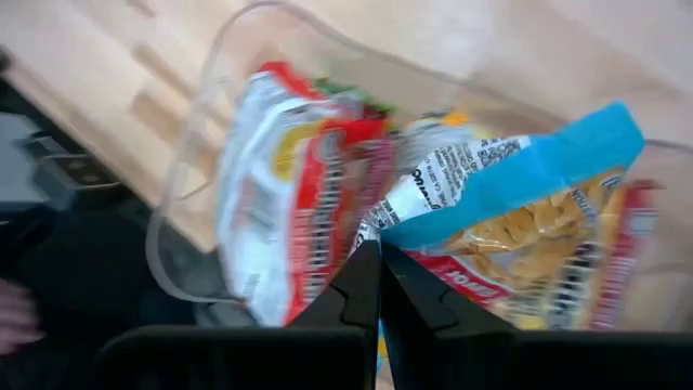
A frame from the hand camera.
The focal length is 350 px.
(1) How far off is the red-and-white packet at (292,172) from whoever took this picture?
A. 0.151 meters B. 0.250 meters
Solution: A.
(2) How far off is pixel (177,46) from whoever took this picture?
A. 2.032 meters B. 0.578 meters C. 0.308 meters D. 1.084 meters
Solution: C.
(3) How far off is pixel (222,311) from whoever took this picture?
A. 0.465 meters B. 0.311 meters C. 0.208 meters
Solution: B.
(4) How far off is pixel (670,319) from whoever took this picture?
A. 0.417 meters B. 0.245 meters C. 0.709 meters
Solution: B.
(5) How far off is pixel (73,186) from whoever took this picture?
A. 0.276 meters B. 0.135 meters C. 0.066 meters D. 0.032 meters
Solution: A.
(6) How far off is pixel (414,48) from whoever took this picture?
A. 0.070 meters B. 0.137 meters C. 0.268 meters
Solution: C.
